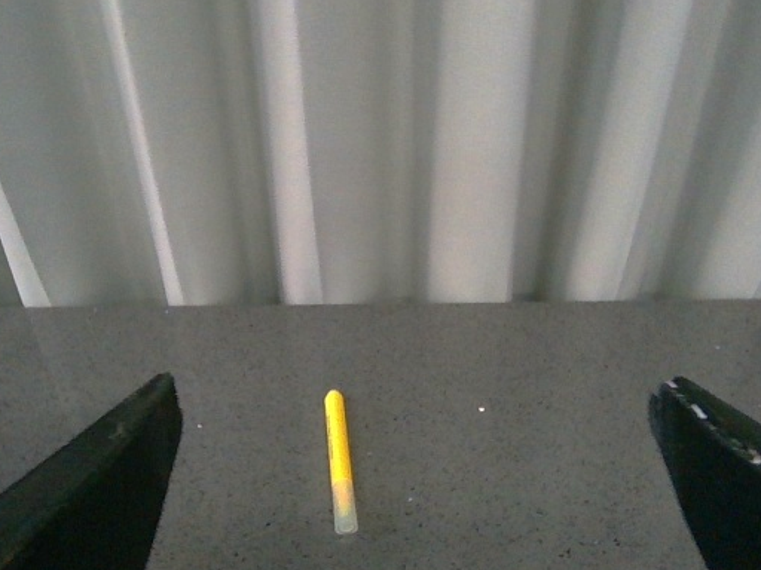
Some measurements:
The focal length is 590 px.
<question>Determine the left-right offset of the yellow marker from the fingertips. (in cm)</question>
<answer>left: 2.2</answer>
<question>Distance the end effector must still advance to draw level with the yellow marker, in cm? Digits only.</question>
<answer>23.4</answer>
